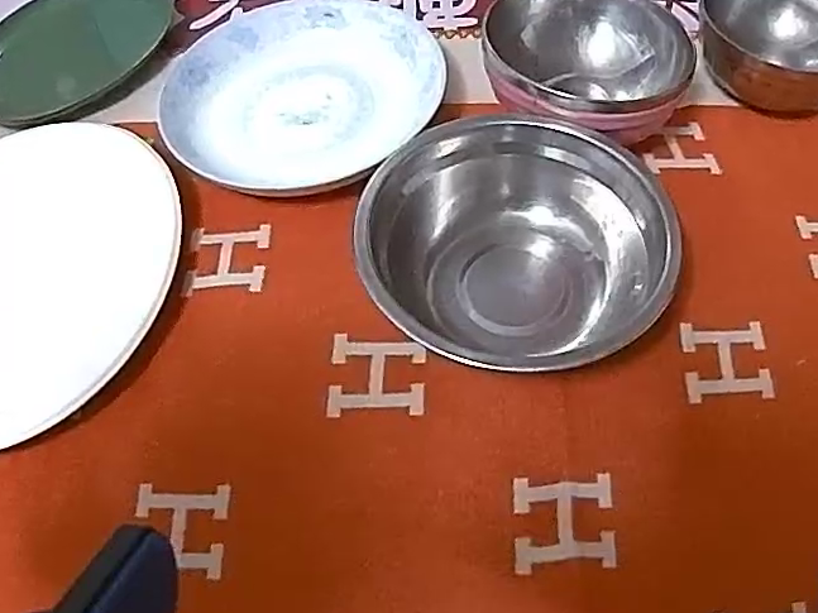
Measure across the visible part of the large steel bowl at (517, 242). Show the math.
Physical size ≈ 15.4 cm
Edges: (352, 244), (683, 244)
Apparent size = 683 - 352 = 331 px
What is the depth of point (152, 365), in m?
0.363
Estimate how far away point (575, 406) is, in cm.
36.3
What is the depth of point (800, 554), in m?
0.324
